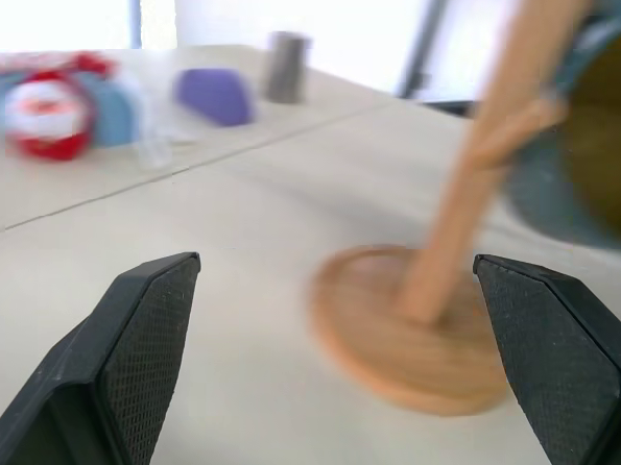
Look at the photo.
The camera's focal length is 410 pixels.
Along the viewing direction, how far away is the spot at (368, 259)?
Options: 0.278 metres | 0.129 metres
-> 0.278 metres
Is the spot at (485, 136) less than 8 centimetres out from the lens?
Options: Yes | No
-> No
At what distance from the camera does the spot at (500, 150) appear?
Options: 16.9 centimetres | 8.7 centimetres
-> 16.9 centimetres
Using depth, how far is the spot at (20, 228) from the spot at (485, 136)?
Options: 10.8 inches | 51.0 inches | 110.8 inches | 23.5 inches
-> 10.8 inches
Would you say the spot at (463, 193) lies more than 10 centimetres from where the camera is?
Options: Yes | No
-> Yes
